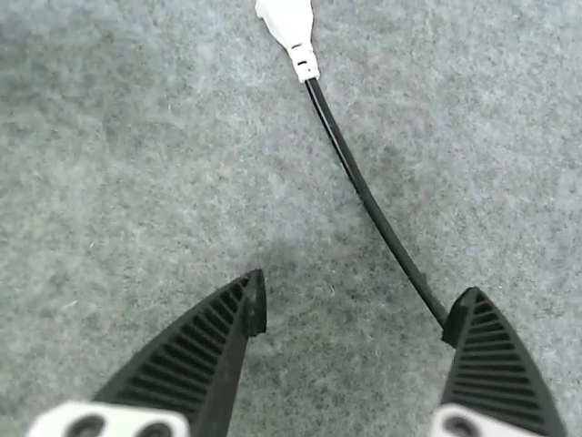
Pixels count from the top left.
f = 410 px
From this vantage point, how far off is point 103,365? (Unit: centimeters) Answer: about 13.6 centimeters
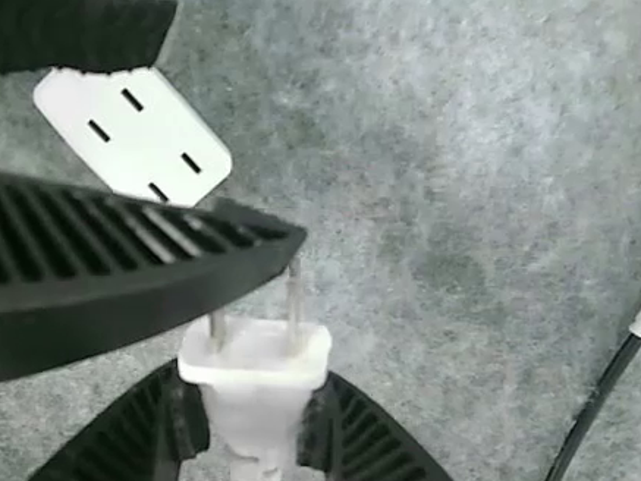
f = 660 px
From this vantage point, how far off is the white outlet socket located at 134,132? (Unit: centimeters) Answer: about 19.6 centimeters
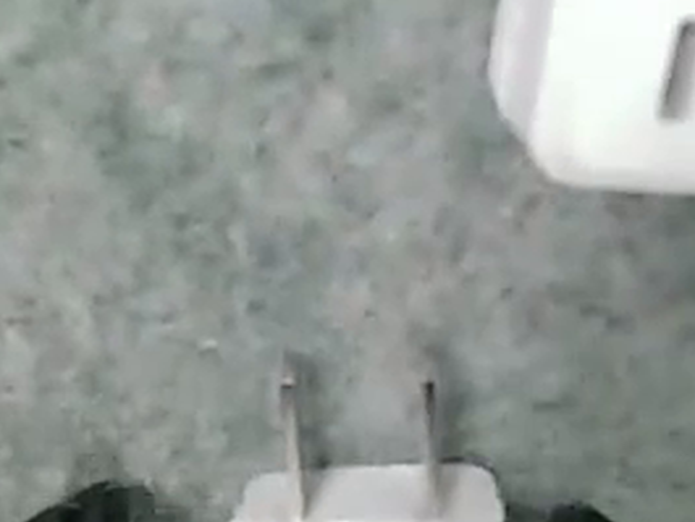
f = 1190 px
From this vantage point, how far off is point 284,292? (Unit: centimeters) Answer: about 12.0 centimeters
